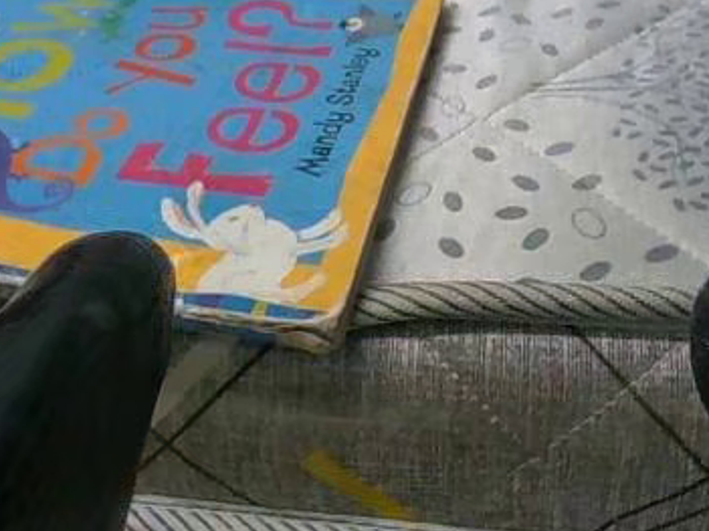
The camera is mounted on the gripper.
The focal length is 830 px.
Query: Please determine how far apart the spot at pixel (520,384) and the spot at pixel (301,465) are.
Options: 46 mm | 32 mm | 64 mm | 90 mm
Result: 64 mm
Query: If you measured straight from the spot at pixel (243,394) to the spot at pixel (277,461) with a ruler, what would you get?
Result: 23 mm
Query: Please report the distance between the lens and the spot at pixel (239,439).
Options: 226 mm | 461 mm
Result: 226 mm
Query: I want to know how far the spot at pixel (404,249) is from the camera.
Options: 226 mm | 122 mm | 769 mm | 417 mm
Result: 226 mm
